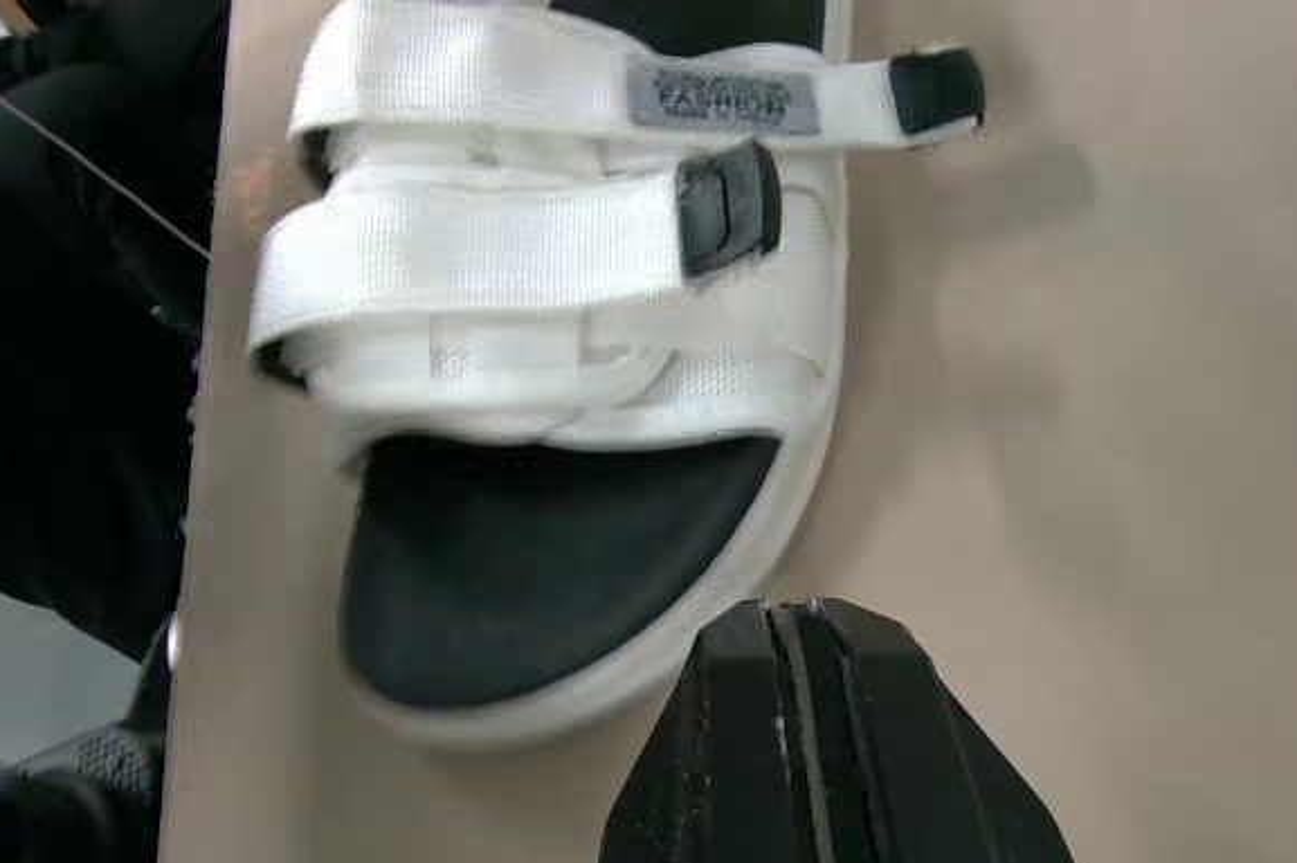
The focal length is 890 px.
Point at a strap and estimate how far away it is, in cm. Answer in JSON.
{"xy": [529, 68], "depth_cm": 14.7}
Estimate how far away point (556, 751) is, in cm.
14.0
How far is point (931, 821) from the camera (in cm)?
6.1
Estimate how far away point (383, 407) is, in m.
0.154
